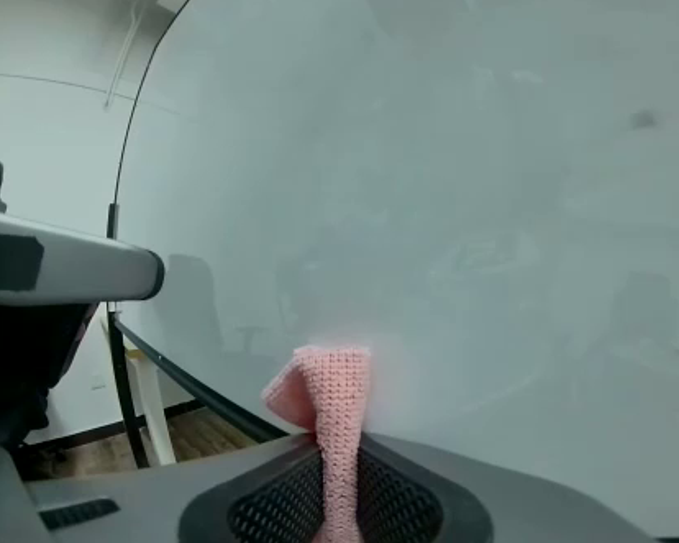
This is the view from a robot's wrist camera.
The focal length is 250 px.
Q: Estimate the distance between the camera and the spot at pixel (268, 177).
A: approx. 6.0 inches
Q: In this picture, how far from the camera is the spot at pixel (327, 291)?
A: approx. 4.6 inches
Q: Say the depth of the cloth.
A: approx. 3.3 inches
